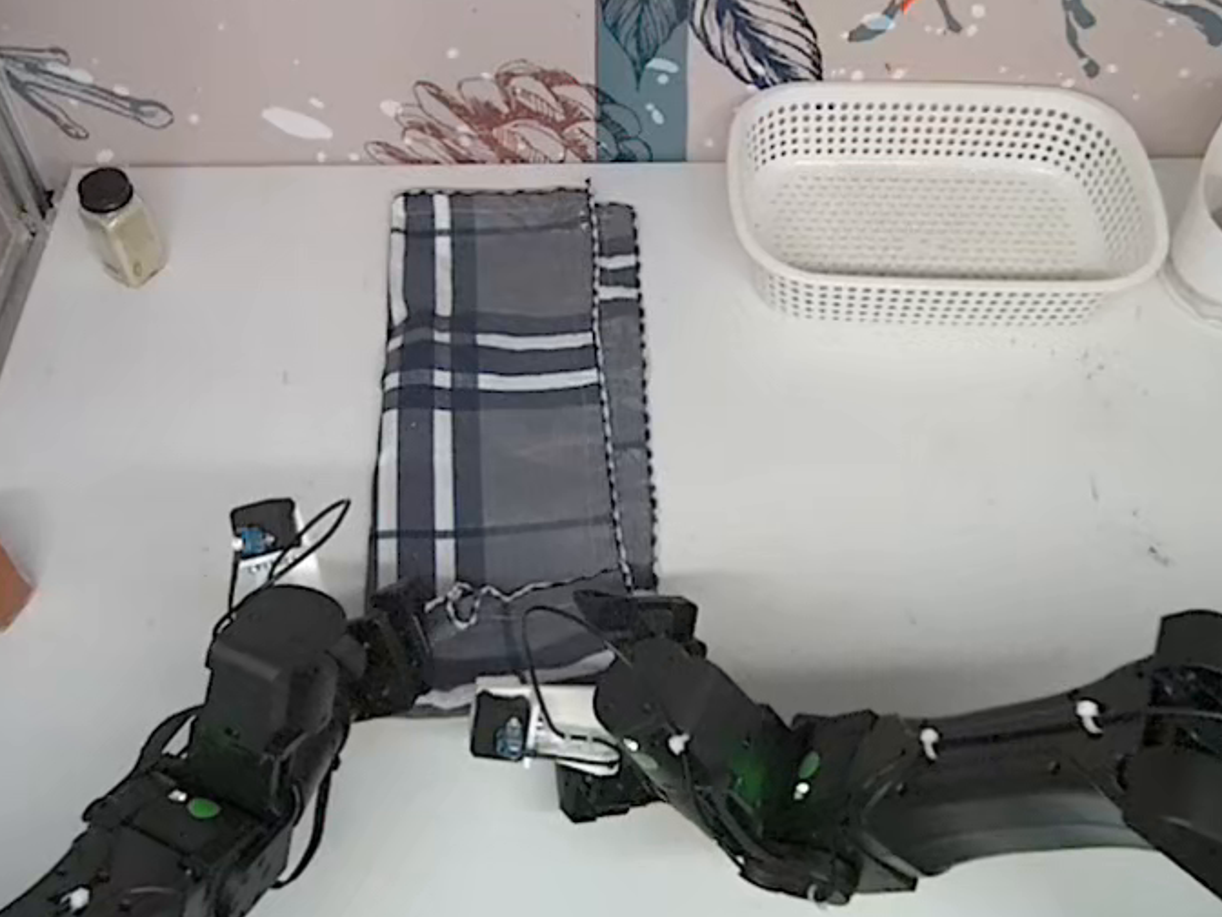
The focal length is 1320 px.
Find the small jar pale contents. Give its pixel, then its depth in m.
(128, 246), 1.130 m
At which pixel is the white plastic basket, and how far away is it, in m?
(848, 204), 1.210 m
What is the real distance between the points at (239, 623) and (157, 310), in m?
0.555
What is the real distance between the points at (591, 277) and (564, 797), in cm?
47.1
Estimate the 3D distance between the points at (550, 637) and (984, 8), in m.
0.667
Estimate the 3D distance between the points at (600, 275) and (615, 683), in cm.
50.9
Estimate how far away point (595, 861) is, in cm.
85.7
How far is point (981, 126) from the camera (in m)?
1.214
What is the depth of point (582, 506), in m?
1.008
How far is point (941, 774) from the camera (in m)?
0.607
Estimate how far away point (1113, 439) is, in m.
1.080
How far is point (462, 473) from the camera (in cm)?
103.4
